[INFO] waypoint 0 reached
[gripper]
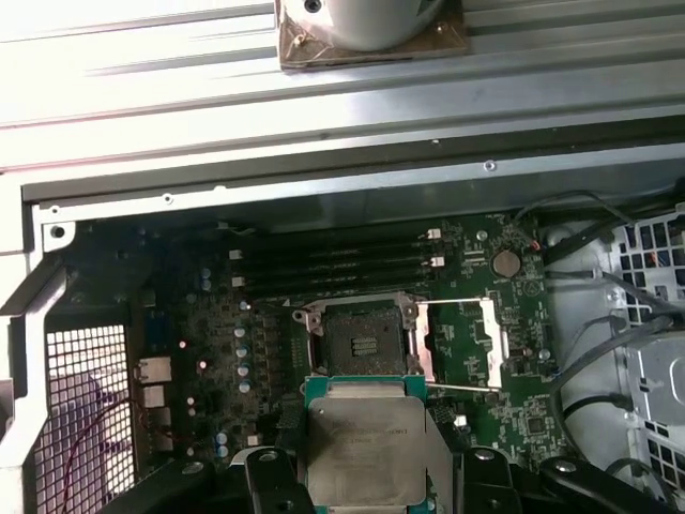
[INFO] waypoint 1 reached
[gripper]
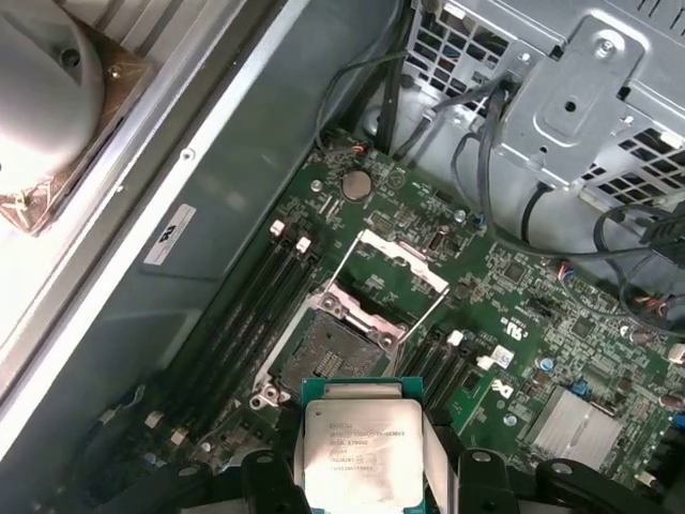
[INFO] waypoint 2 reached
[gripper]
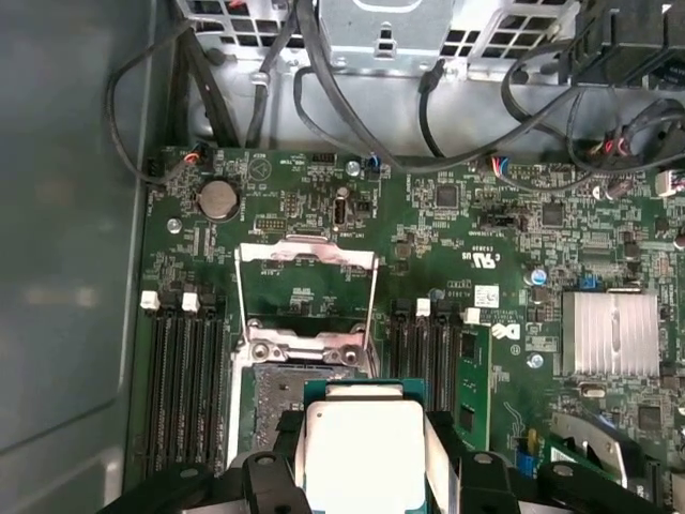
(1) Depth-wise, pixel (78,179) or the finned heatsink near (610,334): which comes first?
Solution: Pixel (78,179).
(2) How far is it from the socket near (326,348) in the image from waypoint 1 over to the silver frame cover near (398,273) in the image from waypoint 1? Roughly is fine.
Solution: 7 cm.
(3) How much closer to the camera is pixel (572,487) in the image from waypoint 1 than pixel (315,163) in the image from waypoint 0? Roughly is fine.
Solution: 8 cm.
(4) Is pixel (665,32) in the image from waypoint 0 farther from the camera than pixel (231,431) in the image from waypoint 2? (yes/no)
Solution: Yes.
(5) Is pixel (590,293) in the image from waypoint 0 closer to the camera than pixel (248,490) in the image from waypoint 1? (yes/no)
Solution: No.
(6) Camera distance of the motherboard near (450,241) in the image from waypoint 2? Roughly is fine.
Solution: 23 cm.
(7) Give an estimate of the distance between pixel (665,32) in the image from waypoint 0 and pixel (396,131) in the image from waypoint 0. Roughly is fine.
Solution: 23 cm.
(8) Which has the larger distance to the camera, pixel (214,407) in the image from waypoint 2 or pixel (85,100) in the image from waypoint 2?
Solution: Pixel (214,407) in the image from waypoint 2.
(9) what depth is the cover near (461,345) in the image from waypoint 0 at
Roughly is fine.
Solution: 32 cm.
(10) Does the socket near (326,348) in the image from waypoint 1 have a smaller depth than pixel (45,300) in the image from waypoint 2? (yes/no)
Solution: No.
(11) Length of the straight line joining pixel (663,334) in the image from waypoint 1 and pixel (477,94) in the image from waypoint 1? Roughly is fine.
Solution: 20 cm.
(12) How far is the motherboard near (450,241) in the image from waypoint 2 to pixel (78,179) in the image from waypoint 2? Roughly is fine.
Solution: 18 cm.
